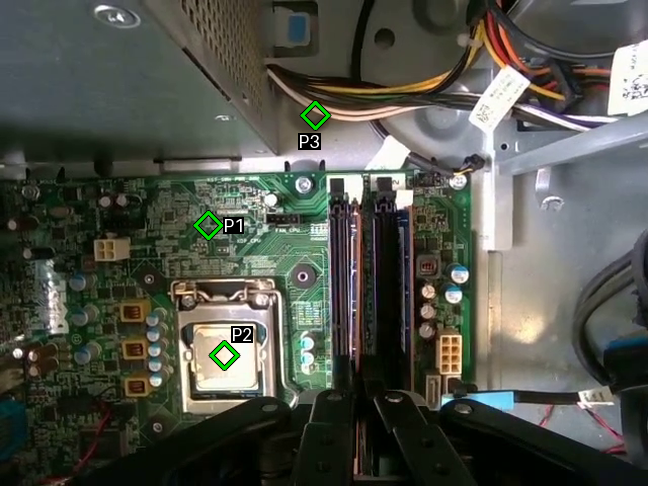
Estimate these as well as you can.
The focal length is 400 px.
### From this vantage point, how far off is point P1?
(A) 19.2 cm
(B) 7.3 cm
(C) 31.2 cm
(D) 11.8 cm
(A) 19.2 cm

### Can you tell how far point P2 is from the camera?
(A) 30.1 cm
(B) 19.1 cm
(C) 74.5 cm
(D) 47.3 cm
(B) 19.1 cm

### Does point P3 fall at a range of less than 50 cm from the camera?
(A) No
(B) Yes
(B) Yes

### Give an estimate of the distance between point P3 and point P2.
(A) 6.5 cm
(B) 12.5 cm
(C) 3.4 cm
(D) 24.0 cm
(B) 12.5 cm

